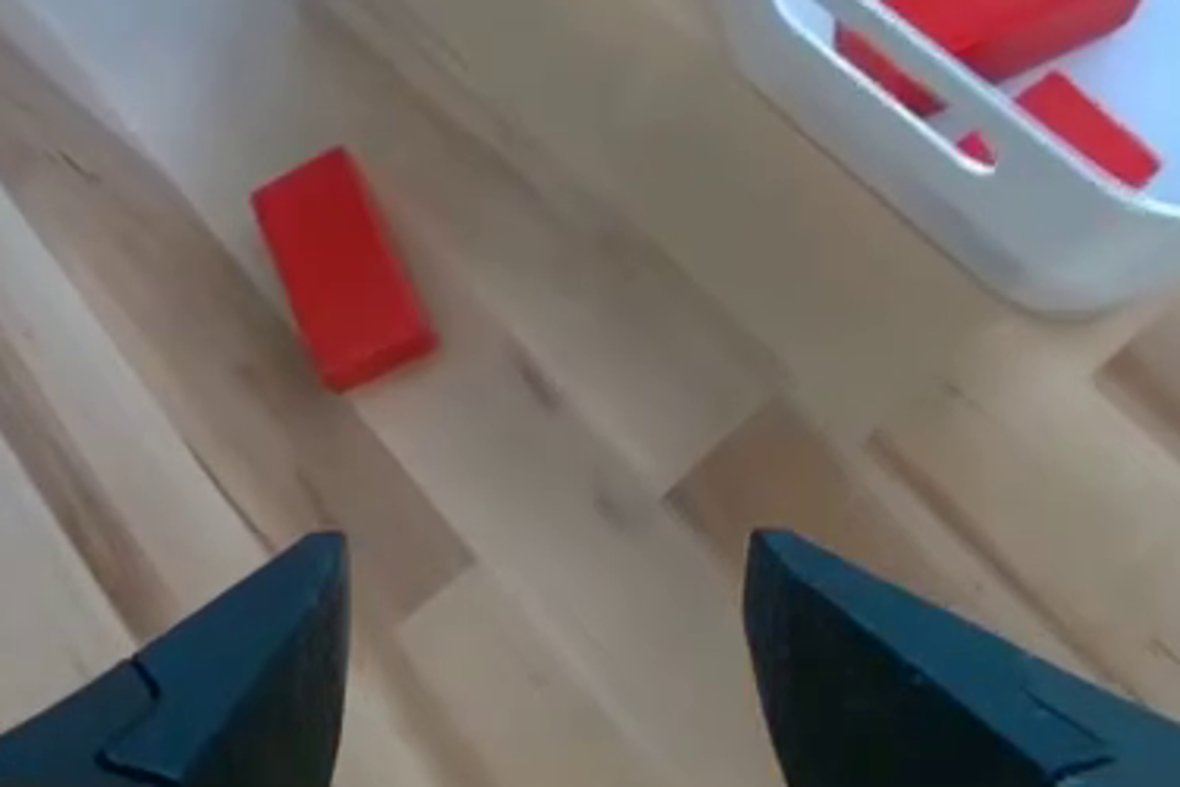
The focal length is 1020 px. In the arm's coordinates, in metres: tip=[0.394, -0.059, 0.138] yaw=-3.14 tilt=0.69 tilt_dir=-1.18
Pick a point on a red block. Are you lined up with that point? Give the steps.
Red block: at (356, 302)
Spot straight below the gripper: (688, 633)
Offset right in the image ~ -0.080 m
Offset up in the image ~ 0.085 m
Image right, in the arm's axes = (cos(yaw), sin(yaw)) = (cos(-3.14), sin(-3.14)) = (-1.000, -0.002)
Image up, in the arm's axes = (-sin(yaw), cos(yaw)) = (0.002, -1.000)
Move = offset right * image right + offset up * image up = -0.080 * (-1.000, -0.002) + 0.085 * (0.002, -1.000) = (0.080, -0.085) m
Goal = tip + move = (0.394, -0.059) + (0.080, -0.085) = (0.474, -0.144) m
Length of the move = sqrt(0.080**2 + (-0.085)**2) = 0.117 m
Lined up (within 0.02 m)? 0.117 >= 0.02, so no
